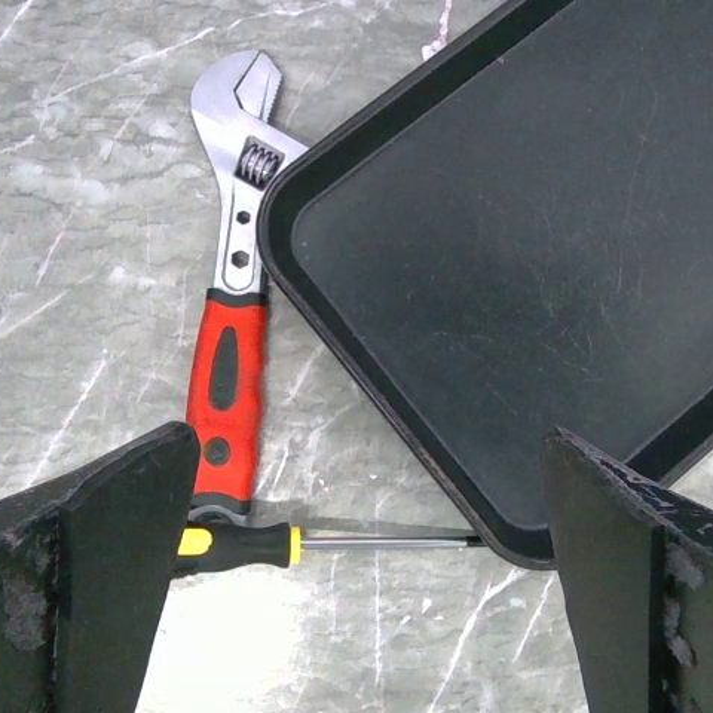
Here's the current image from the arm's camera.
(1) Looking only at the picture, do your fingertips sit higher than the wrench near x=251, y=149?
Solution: No.
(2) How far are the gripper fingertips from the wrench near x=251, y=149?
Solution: About 0.218 m.
